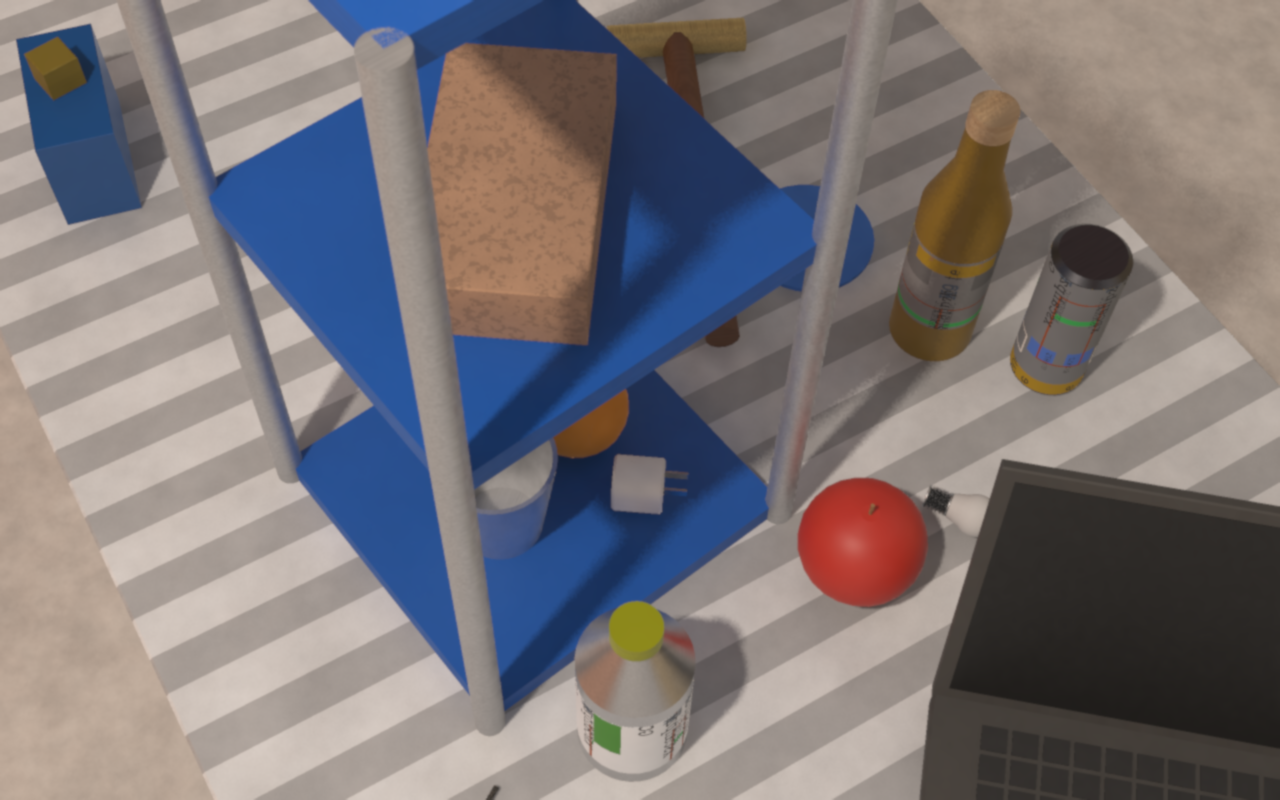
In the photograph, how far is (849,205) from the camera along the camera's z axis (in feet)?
2.655

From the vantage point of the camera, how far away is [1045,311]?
1.081 metres

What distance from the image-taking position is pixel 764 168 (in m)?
1.256

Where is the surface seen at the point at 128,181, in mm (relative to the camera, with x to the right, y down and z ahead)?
(-375, -160, 1196)

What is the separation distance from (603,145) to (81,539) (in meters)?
1.501

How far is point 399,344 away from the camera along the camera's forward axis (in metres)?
0.801

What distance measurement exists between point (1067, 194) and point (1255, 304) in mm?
1232

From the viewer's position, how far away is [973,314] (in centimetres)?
112.7

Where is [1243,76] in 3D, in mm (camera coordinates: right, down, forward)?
(955, -512, 2585)

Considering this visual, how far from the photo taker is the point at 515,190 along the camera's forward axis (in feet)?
2.635

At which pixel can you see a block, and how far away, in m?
[55,68], 1.149 m

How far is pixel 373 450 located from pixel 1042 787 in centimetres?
48.0

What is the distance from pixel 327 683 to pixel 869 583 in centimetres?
34.5

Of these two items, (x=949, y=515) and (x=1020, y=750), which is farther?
(x=949, y=515)

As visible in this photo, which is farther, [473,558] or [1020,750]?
[1020,750]

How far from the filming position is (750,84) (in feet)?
4.273

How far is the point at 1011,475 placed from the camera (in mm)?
884

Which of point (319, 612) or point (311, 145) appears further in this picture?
point (319, 612)
